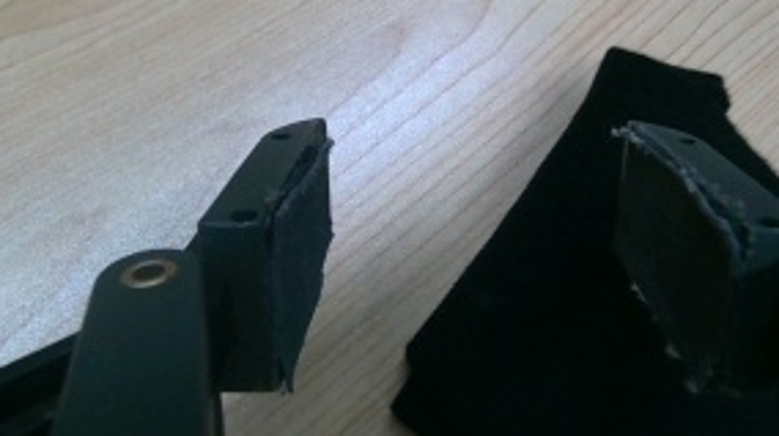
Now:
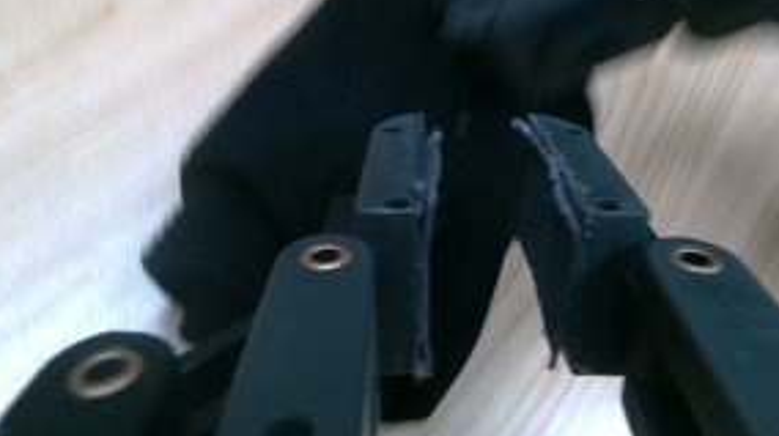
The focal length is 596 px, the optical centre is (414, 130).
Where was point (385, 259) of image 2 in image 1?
on the gripper
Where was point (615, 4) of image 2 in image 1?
moved
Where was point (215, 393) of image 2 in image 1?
on the gripper
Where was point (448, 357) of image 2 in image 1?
moved
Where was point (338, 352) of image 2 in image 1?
on the gripper
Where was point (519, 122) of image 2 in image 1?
moved
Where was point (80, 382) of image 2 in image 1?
on the gripper
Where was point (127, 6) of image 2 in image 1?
[418, 34]
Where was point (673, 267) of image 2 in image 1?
on the gripper
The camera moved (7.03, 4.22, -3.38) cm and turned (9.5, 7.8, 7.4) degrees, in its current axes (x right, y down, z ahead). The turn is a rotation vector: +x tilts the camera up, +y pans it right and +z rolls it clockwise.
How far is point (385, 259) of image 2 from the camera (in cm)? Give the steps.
Same point in image 1: it moves with the camera, so can't triangulate
Estimated depth ≈ 7.6 cm
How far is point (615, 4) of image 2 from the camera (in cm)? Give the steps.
Same point in image 1: it moved, so can't triangulate
Estimated depth ≈ 9.3 cm
